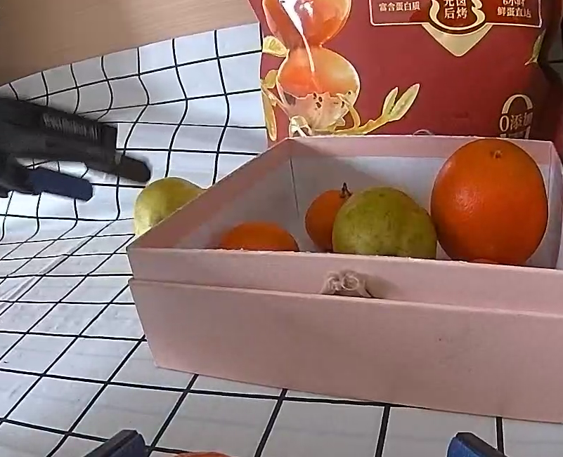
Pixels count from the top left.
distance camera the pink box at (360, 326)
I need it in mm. 197 millimetres.
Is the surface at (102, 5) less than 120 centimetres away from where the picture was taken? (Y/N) Y.
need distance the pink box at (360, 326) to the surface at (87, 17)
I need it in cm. 50.6 centimetres.
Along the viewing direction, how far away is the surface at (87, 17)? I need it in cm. 53.5 centimetres.
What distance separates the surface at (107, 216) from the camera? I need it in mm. 503 millimetres.
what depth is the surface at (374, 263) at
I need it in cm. 18.8 centimetres.
